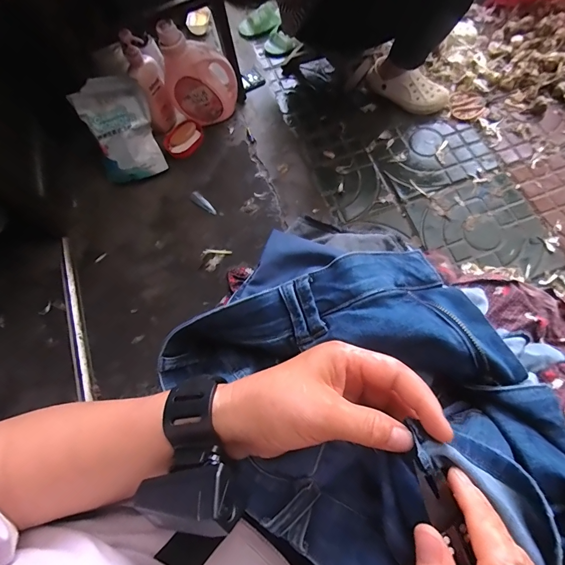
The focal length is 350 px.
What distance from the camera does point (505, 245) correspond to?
0.891 m

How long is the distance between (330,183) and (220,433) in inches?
33.34

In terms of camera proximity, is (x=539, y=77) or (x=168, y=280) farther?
(x=539, y=77)

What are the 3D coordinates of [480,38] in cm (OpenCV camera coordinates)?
(61.4, -75.7, 108.9)

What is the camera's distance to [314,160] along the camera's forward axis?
0.993 meters

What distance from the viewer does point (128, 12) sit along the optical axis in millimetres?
756

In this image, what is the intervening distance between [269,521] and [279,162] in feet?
2.871

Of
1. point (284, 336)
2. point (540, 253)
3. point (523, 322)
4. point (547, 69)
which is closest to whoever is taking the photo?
point (284, 336)

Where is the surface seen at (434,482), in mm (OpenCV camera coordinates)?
(90, 118, 206)

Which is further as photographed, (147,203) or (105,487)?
(147,203)

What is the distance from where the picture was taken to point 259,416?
0.219 meters

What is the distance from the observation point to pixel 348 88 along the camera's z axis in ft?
3.618

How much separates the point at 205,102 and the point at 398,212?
1.945ft

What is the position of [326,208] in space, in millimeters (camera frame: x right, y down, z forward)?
(120, -198, 947)

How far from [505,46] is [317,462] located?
4.417 ft

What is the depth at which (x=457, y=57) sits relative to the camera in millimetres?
1062

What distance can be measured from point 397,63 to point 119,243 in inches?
35.67

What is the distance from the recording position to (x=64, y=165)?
0.919 metres

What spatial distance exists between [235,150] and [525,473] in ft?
3.129

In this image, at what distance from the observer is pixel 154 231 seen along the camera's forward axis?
921 mm

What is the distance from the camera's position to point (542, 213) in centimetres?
91.4

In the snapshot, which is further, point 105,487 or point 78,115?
point 78,115

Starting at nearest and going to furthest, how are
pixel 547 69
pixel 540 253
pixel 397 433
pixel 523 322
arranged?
pixel 397 433 < pixel 523 322 < pixel 540 253 < pixel 547 69
